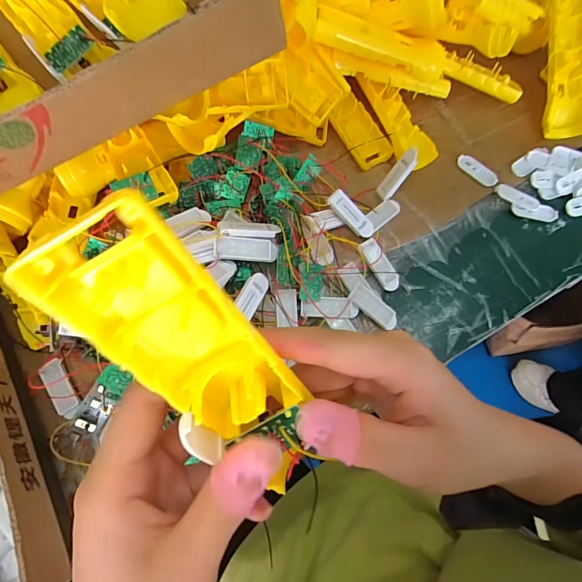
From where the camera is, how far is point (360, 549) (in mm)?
398

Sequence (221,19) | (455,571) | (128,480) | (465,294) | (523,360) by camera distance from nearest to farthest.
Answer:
(128,480) → (221,19) → (455,571) → (465,294) → (523,360)

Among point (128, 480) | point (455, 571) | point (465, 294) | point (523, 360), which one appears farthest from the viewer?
point (523, 360)

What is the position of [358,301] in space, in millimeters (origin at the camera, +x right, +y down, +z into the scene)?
(67, 11, 371)

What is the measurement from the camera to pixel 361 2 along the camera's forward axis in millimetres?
380

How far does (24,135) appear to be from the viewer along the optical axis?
25.6cm

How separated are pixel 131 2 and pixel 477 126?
38.2 cm

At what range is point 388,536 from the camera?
0.391m

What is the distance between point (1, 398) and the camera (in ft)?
1.044

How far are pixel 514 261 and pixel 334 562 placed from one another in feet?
1.232

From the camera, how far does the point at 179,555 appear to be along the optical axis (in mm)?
136

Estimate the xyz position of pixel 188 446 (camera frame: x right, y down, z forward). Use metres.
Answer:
(-0.038, 0.058, 0.141)

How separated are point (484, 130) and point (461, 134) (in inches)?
1.12

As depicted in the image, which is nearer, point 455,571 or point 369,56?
point 455,571

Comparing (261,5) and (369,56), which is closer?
(261,5)

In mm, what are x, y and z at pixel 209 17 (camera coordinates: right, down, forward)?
(-49, -165, 230)

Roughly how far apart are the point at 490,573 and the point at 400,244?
0.298m

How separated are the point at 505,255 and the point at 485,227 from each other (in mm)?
38

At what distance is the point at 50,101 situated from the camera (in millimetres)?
239

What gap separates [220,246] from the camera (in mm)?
335

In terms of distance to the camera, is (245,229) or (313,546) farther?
(313,546)

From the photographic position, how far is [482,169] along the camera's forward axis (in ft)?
1.384

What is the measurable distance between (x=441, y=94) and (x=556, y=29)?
0.420 ft
